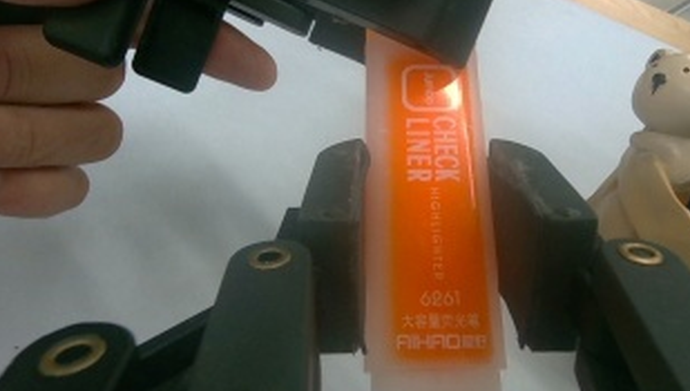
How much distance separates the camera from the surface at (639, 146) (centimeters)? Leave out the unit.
13.8
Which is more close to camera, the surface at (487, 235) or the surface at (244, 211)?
surface at (487, 235)
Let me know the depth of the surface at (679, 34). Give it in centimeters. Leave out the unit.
37.8
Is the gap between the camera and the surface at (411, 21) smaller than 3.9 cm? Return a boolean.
False
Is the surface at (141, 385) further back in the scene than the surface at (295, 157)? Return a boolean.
False
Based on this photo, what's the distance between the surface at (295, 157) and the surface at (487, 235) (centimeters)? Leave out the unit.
17.0
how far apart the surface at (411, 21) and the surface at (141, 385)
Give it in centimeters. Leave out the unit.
7.8
